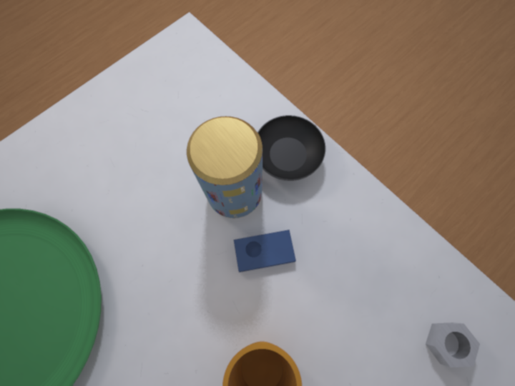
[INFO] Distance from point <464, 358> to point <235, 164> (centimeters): 28.9
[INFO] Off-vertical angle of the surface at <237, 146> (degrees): 90
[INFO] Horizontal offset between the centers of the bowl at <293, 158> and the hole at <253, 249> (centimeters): 12.7
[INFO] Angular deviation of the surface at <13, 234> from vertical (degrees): 82
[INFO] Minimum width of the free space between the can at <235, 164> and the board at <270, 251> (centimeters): 2.5
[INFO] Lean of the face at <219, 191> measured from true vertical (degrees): 0
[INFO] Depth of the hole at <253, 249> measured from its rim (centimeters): 0.6
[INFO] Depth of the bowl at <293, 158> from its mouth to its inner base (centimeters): 2.1
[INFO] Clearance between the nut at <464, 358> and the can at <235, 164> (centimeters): 22.5
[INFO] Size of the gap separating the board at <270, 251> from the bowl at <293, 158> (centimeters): 5.6
